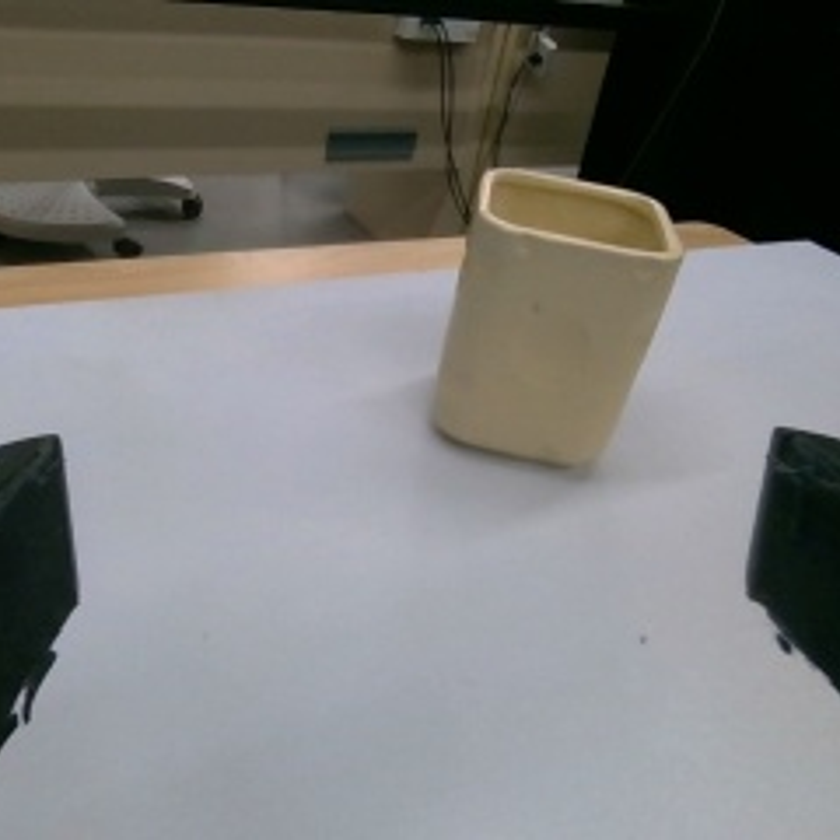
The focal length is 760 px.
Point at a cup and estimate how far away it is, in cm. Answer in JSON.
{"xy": [572, 257], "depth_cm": 29.0}
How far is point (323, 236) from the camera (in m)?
2.119
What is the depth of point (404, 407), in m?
0.380
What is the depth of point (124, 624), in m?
0.255
